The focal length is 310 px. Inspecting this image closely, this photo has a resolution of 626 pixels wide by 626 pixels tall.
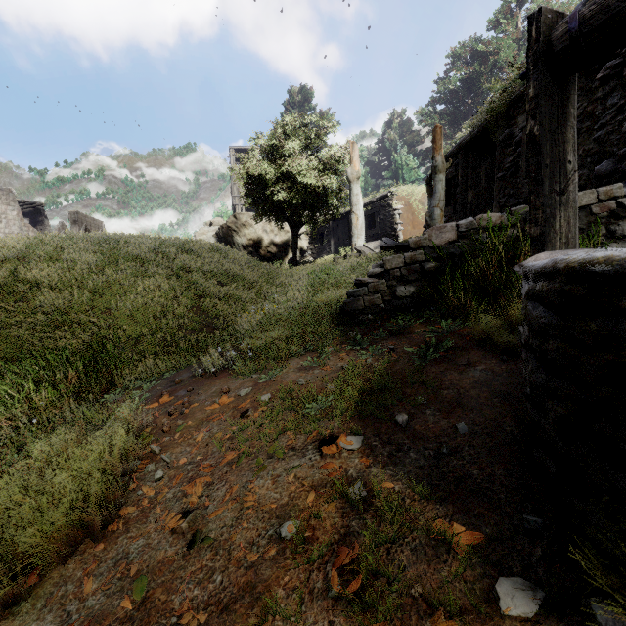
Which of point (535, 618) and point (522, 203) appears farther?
point (522, 203)

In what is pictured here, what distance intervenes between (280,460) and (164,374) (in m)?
2.64

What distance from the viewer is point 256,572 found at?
116 cm

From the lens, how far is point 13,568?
4.61ft

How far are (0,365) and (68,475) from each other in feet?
12.7

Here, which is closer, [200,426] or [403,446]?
[403,446]

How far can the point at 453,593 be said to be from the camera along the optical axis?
3.10ft

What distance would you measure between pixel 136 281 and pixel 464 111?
27998 millimetres

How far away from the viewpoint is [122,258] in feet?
19.7

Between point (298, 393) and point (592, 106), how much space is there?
4.96 m

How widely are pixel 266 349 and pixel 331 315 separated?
3.29 feet

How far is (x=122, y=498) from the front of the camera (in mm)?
1728

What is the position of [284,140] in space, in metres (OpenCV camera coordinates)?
(-1.34, -8.05, 14.59)

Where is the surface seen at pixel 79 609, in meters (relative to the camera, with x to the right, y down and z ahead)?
(-0.91, 1.15, 1.22)

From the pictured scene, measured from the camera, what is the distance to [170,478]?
1838 mm

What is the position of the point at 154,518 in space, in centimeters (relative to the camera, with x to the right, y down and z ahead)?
(-80, 103, 157)

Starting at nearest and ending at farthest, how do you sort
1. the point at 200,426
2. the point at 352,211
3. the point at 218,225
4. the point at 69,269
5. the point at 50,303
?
the point at 200,426 → the point at 50,303 → the point at 69,269 → the point at 352,211 → the point at 218,225

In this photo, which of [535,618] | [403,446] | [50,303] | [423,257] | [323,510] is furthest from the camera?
[50,303]

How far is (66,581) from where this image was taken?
1.36 m

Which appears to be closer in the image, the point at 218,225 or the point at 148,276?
the point at 148,276

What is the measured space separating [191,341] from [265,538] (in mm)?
3878

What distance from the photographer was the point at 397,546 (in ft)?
3.67

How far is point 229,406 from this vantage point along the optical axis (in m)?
2.52
